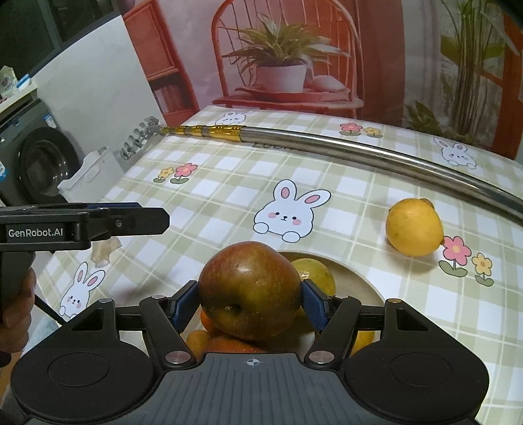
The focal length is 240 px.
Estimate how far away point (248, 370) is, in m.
0.053
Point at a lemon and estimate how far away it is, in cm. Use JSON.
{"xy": [413, 227], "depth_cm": 19.2}
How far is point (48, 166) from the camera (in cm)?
103.3
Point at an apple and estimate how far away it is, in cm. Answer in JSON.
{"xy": [250, 291], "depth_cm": 11.1}
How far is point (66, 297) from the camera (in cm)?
28.5
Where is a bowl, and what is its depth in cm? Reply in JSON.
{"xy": [360, 278], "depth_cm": 19.1}
